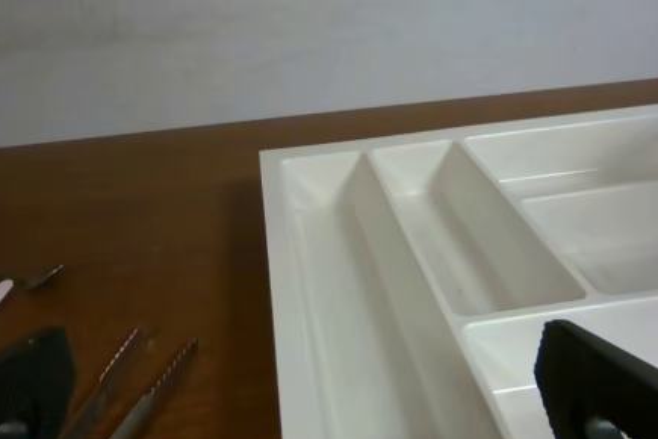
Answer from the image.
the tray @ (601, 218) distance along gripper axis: 0.24 m
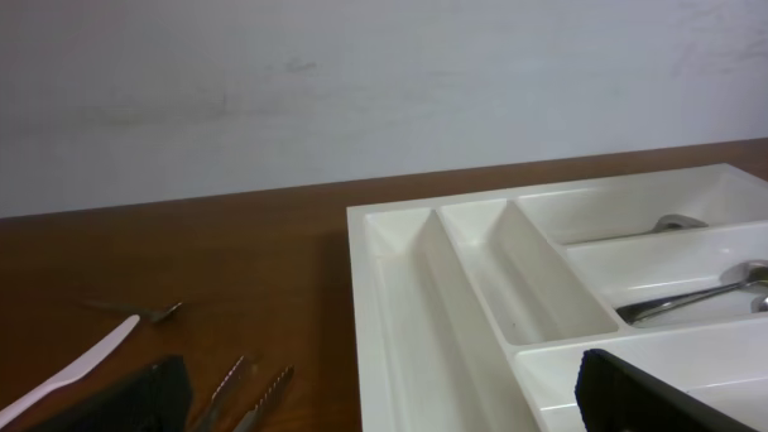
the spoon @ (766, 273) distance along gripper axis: 0.24 m
